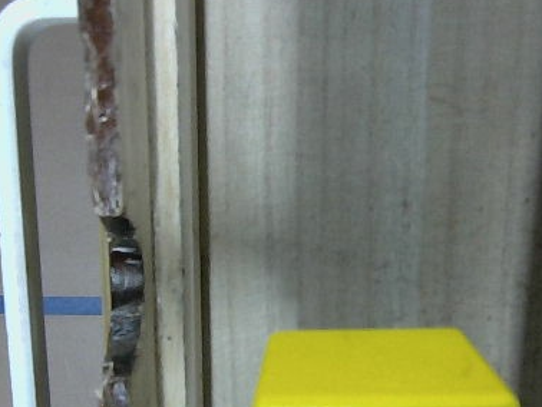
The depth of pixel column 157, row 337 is 17 cm.
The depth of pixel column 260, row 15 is 19 cm.
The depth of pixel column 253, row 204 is 20 cm.
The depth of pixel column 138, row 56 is 16 cm.
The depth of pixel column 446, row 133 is 19 cm.
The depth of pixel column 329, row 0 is 19 cm.
